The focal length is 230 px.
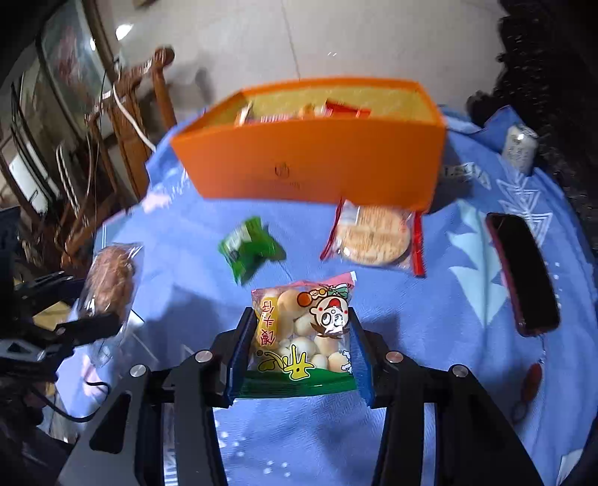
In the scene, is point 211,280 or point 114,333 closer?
point 114,333

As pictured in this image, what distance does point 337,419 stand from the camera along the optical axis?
0.475 ft

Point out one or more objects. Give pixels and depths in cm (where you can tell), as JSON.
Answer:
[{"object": "red-edged clear pack", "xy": [374, 236]}, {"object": "crumpled green packet", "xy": [250, 251], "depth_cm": 23.4}, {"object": "small white can", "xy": [520, 146]}]

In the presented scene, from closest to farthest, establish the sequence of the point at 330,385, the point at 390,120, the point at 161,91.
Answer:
the point at 330,385 < the point at 390,120 < the point at 161,91

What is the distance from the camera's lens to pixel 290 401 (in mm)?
161

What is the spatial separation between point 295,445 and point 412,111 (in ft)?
1.571

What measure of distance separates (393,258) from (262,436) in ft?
0.656

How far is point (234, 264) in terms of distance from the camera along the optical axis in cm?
23.0

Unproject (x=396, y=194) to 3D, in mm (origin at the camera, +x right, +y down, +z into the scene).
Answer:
(107, -66, 235)

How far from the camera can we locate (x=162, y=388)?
60 mm

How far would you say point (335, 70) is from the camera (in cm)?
39.5

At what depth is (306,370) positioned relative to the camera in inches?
3.88

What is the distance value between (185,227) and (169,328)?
15.9cm

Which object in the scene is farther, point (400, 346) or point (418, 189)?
point (418, 189)

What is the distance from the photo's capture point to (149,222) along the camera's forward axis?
0.349m

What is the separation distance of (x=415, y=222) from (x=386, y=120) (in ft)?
0.383

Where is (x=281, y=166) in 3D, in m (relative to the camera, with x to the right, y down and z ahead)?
(-0.022, -0.101, 0.251)

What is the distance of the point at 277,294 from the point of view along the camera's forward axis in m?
0.116
